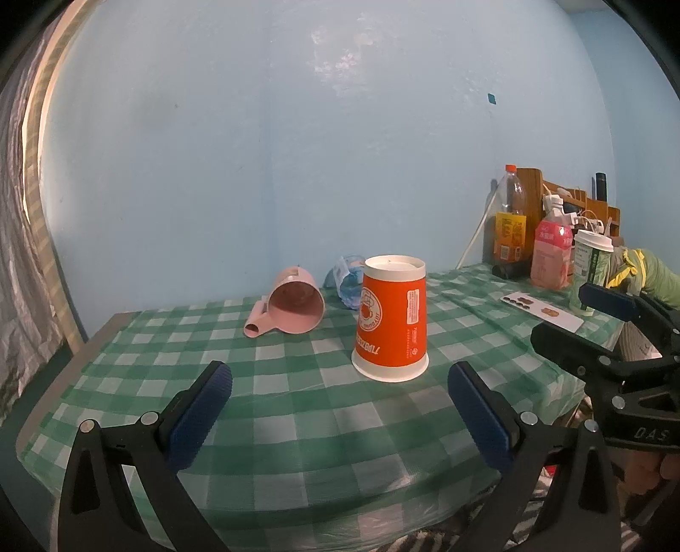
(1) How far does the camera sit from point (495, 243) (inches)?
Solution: Around 22.9in
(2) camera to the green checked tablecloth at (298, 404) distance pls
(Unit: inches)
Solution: Around 8.6in
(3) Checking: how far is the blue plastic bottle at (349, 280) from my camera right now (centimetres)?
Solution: Around 39.1cm
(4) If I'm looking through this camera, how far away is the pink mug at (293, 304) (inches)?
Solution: Around 16.0in
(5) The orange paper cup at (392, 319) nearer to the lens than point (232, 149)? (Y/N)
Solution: Y
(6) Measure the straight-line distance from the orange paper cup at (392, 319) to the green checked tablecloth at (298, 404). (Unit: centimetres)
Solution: Around 11.6cm
